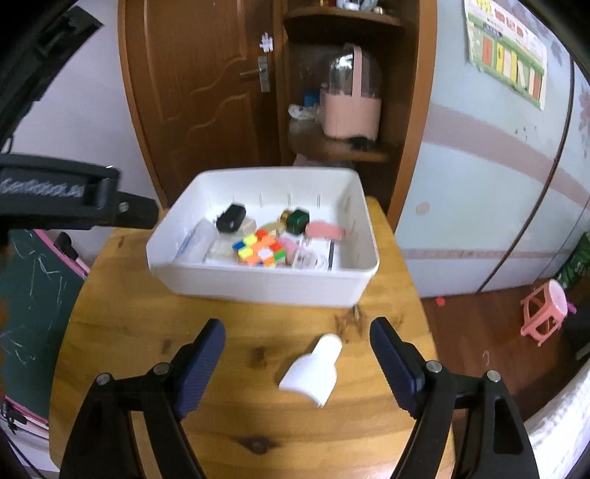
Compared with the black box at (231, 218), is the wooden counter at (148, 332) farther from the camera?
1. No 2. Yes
1
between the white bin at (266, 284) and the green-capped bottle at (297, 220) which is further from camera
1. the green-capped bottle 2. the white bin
1
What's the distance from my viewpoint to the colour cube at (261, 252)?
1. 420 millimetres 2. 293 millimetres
2
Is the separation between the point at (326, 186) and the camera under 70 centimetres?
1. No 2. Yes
2
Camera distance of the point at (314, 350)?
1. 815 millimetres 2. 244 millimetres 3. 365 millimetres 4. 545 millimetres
2
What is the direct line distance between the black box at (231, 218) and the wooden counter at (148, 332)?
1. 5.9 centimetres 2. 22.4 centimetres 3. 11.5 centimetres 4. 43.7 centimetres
2
